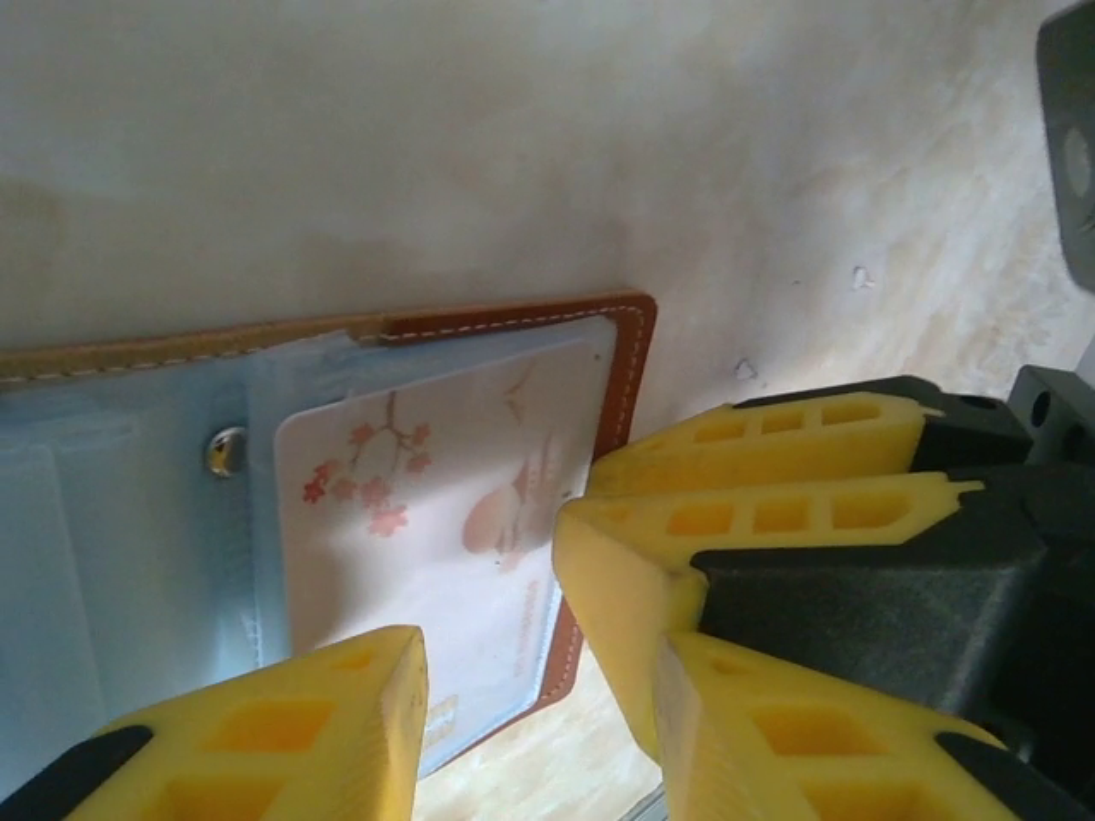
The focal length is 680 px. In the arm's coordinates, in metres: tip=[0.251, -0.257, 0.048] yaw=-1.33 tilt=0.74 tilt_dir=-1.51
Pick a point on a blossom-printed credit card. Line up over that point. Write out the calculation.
Blossom-printed credit card: at (423, 491)
Where the gripper would land: (437, 562)
Gap right in the image ~ -0.001 m
Gap up in the image ~ 0.015 m
Image right, in the arm's axes = (cos(yaw), sin(yaw)) = (cos(-1.33), sin(-1.33)) = (0.238, -0.971)
Image up, in the arm's axes = (-sin(yaw), cos(yaw)) = (0.971, 0.238)
Move = gap right * image right + gap up * image up = -0.001 * (0.238, -0.971) + 0.015 * (0.971, 0.238) = (0.014, 0.005) m
Goal = tip + move = (0.251, -0.257) + (0.014, 0.005) = (0.265, -0.252) m
Length of the move = sqrt(0.014**2 + 0.005**2) = 0.015 m
Lined up before moving (within 0.02 m)? 0.015 < 0.02, so yes
